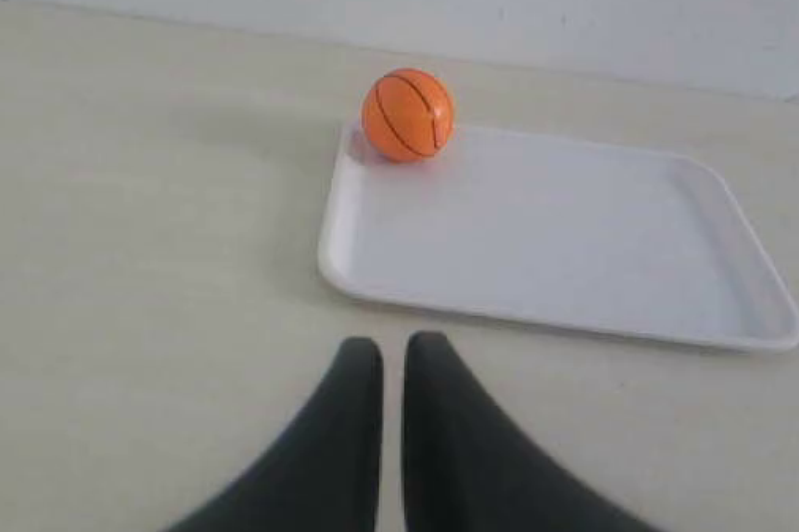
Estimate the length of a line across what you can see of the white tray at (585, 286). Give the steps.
True span ≈ 26.2 cm
Edge pixels: (328, 200), (771, 262)
Apparent span = √((771 − 328)² + (262 − 200)²) = 447 px
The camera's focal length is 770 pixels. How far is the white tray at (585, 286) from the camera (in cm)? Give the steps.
Depth = focal length × true span / apparent span = 770 × 26.2 / 447 = 45.1 cm
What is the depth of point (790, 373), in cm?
39.3
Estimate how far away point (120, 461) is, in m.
0.301
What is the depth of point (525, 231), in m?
0.466
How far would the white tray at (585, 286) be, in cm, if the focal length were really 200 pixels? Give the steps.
Depth = focal length × true span / apparent span = 200 × 26.2 / 447 = 11.7 cm
